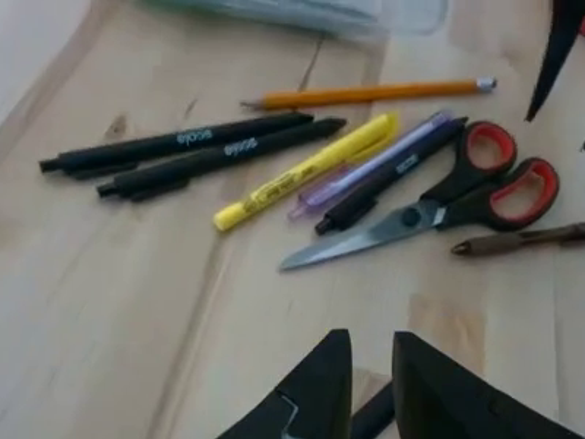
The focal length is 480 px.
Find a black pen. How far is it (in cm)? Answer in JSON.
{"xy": [85, 163], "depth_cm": 22.8}
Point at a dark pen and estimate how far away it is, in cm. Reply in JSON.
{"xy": [356, 205], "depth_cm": 26.2}
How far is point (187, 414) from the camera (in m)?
0.196
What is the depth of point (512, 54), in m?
0.378
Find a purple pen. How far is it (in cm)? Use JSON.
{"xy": [322, 195], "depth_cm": 26.0}
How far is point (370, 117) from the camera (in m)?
0.301
